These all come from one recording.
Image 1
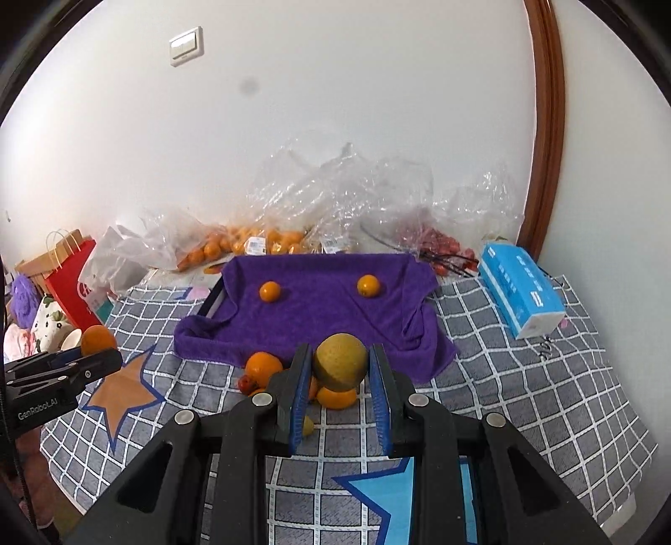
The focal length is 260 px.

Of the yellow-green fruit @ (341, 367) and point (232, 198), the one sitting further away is point (232, 198).
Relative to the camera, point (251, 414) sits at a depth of 2.5 inches.
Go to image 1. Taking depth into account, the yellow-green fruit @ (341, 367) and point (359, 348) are 0.5 inches apart.
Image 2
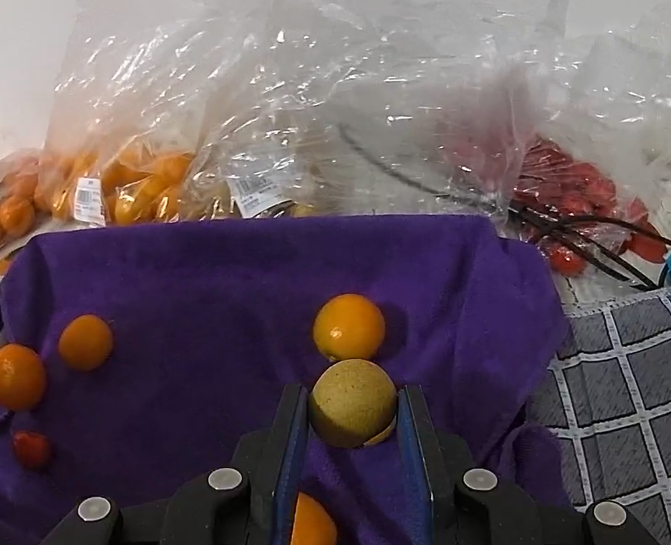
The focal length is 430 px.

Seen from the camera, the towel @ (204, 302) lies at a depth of 9.9 inches.
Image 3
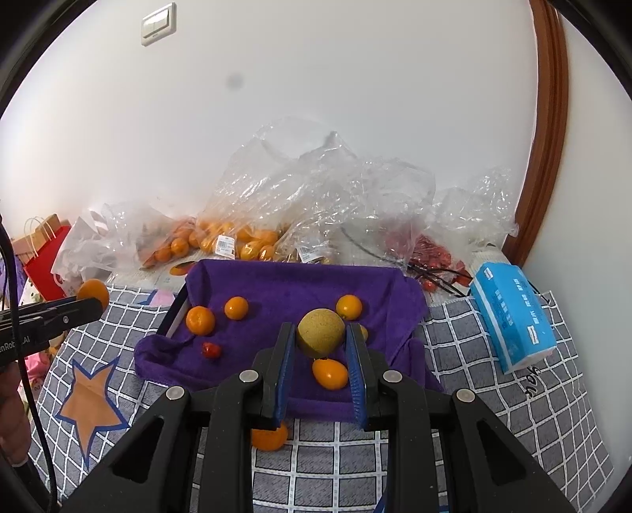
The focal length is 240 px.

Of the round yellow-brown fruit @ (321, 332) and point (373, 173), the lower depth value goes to the round yellow-brown fruit @ (321, 332).
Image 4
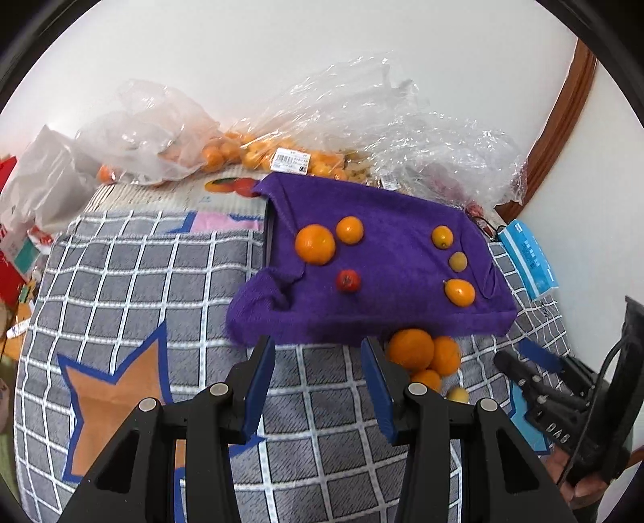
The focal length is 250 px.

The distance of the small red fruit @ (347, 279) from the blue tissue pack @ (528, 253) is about 15.1 inches.
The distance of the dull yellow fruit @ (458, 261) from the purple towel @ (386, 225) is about 4.5 inches.
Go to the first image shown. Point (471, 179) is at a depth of 19.3 inches.
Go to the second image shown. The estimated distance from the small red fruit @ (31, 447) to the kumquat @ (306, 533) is 6.0 inches.
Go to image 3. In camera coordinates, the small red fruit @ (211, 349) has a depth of 10.4 inches.
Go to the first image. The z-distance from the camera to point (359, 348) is 4.3 inches.
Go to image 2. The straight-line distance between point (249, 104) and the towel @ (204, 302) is 5.0 inches.
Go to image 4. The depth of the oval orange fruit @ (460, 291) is 10.3 inches.
